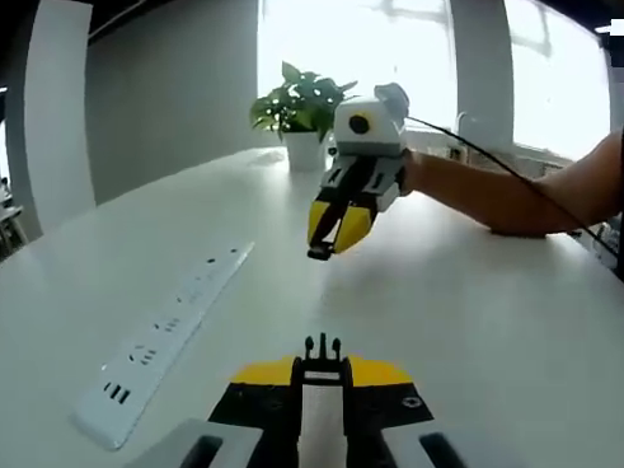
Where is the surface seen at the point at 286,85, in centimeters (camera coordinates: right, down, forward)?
(-8.6, -49.5, 80.2)

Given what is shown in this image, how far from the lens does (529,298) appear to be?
0.219 meters

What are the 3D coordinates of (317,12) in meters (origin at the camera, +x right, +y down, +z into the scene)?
(0.038, -1.990, 1.813)

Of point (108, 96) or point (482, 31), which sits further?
point (108, 96)

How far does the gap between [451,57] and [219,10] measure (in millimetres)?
2179

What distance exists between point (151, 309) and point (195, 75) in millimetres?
2569

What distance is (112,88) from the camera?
207.6 centimetres

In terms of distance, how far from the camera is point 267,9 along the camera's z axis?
1.848 metres

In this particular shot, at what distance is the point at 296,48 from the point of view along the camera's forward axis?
78.22 inches

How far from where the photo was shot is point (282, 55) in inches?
79.76

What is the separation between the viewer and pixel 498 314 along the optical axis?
20.7cm

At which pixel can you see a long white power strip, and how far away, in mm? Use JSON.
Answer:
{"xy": [170, 332], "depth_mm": 204}

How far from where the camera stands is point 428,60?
183.9 centimetres

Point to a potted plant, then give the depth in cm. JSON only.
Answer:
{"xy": [300, 116], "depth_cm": 73.7}

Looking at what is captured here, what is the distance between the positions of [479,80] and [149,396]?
2688 mm

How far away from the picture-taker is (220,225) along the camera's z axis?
0.436 metres

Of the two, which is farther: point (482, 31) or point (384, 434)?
point (482, 31)

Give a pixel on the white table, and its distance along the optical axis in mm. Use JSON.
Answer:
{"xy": [507, 332], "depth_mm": 184}

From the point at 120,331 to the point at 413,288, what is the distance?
0.297 metres

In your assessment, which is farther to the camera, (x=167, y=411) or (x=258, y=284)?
(x=258, y=284)
